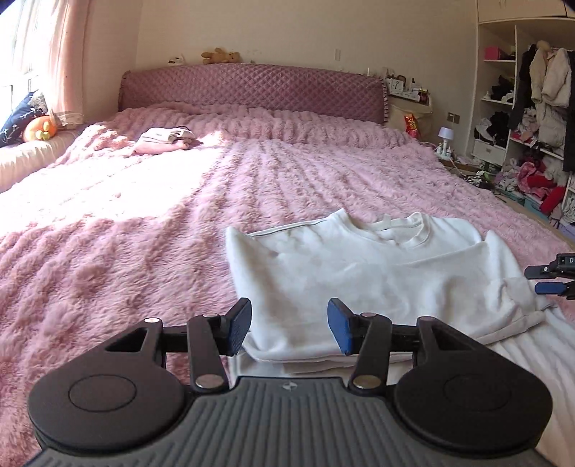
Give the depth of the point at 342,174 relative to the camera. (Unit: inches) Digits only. 32.1
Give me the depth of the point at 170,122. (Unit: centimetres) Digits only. 134.7
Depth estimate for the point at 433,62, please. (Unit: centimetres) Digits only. 182.3
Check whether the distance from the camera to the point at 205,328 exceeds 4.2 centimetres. yes
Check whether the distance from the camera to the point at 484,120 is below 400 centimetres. yes
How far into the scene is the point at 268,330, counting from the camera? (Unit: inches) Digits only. 8.9
